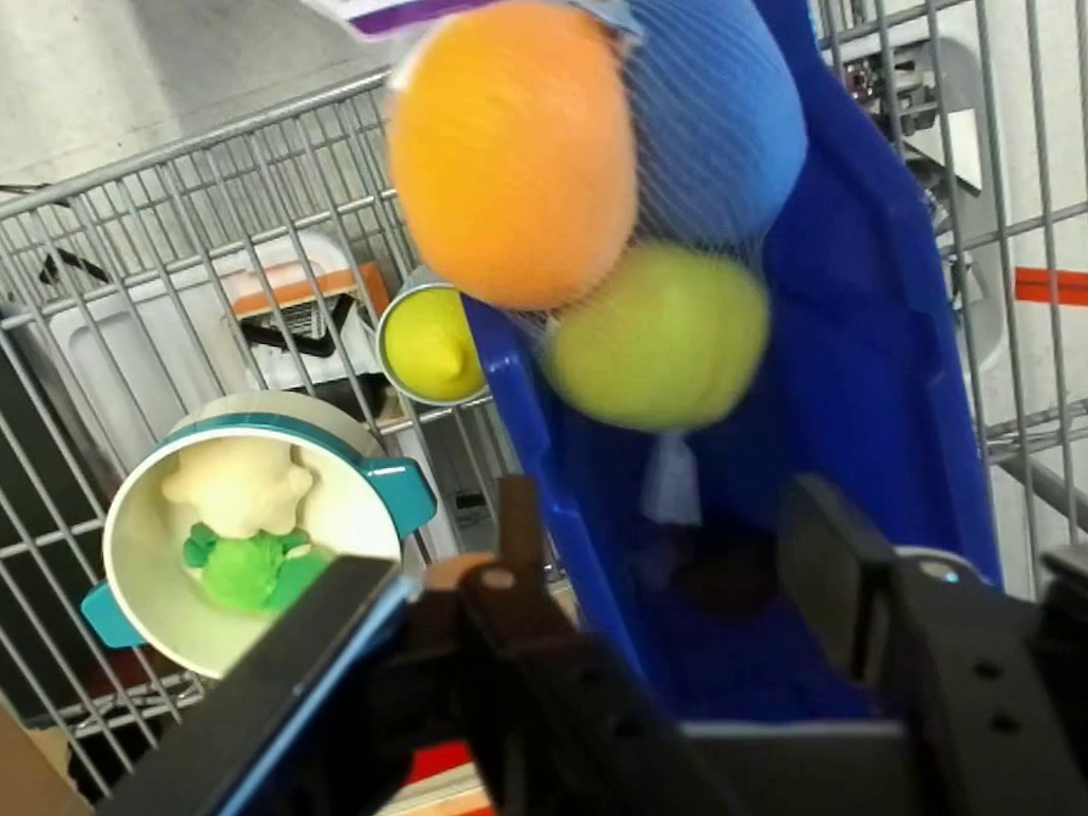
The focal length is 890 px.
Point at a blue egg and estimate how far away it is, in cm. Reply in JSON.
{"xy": [711, 86], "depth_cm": 24.2}
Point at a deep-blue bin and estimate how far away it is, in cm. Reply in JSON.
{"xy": [851, 415], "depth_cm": 34.0}
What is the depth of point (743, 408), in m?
0.399
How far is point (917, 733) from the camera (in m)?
0.097
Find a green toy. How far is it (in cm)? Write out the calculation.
Location: (257, 581)
Endpoints: (254, 611), (259, 531)
Apparent size = √((259 − 254)² + (611 − 531)²) = 80 px
True size ≈ 3.8 cm
Depth = focal length × true size / apparent size = 890 × 3.8 / 80 = 42.3 cm
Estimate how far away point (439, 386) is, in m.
0.324
